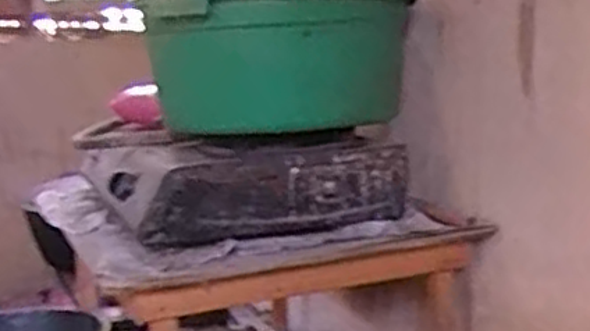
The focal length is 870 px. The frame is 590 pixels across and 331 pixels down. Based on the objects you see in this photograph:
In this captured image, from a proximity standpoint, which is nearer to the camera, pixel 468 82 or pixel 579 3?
pixel 579 3

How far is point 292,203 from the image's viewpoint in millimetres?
1179

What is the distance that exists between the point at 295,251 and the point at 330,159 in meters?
0.146

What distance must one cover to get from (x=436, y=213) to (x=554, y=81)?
0.258 metres

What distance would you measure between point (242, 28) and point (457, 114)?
40.0 centimetres

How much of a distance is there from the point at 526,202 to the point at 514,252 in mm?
75

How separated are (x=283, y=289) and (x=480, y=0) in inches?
19.68

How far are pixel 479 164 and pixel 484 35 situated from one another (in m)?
0.209

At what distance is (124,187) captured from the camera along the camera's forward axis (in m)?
1.241

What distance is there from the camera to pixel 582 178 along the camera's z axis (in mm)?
1083

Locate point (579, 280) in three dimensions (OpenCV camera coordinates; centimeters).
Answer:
(36.3, 14.6, 108.9)

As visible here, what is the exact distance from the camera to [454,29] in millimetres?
1328

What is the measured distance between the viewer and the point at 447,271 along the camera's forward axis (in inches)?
50.72

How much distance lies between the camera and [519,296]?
120.4 centimetres

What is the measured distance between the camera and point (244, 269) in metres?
1.076

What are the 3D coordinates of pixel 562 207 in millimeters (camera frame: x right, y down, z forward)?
(351, 56, 1122)

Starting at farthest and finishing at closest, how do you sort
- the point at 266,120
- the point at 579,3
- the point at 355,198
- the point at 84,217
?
the point at 84,217, the point at 266,120, the point at 355,198, the point at 579,3

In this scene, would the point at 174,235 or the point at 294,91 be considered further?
the point at 294,91

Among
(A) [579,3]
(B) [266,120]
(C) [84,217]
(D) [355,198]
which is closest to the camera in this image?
(A) [579,3]

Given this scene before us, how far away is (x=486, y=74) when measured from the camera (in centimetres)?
127.8

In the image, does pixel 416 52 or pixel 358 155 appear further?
pixel 416 52

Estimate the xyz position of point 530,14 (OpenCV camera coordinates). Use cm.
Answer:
(31.6, -20.2, 114.8)

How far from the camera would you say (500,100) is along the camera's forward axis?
1256mm
